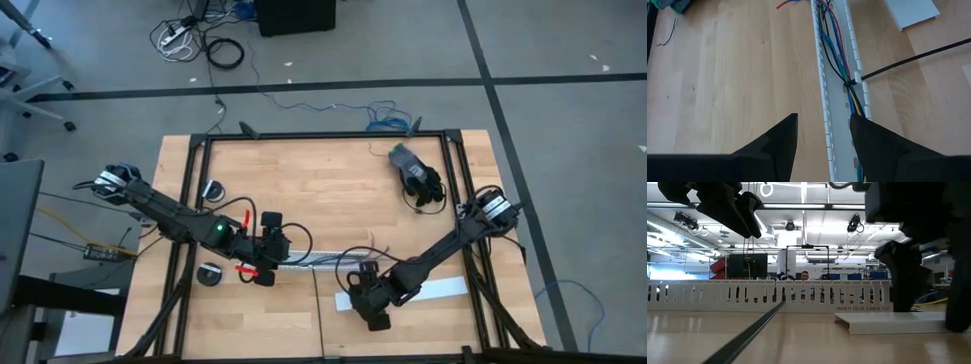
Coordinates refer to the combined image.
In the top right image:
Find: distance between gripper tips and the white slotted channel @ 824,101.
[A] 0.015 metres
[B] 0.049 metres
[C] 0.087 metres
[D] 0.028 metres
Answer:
C
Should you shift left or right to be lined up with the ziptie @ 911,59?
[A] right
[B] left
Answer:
A
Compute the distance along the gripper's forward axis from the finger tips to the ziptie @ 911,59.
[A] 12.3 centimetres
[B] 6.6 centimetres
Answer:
A
